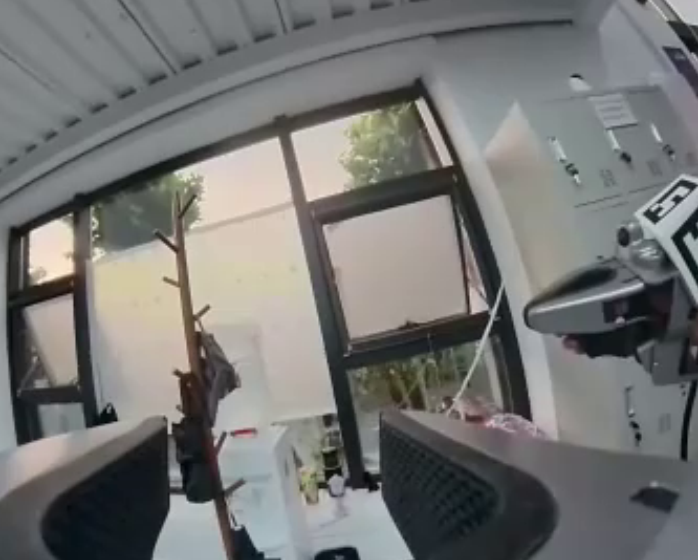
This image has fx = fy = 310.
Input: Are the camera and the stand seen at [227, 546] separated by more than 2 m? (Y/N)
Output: N.
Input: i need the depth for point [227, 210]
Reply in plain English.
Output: About 1.88 m from the camera.
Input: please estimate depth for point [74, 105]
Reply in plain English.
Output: 1.40 m, roughly.
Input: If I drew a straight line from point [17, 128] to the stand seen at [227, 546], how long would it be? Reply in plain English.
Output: Roughly 2.72 m in a straight line.
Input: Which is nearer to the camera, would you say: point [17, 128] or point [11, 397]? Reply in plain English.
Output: It's point [17, 128].
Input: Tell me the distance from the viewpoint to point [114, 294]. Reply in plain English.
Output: Approximately 1.82 m.
